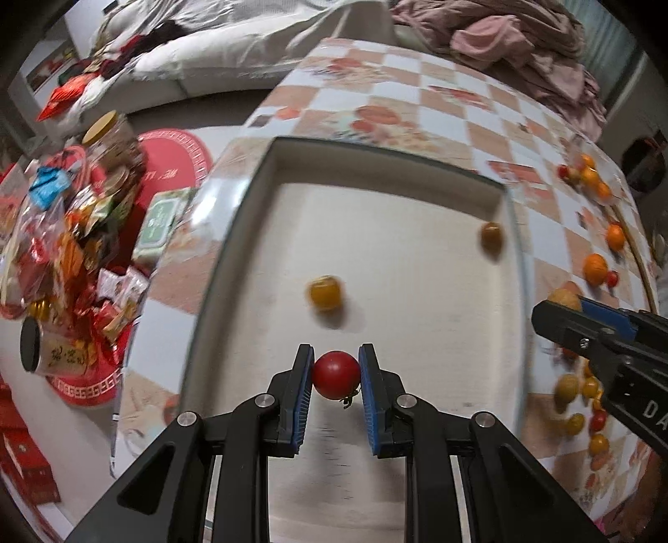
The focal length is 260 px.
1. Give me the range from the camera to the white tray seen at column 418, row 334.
around 6.6 inches
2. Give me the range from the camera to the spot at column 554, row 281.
around 7.4 inches
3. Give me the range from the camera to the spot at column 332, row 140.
around 7.3 inches
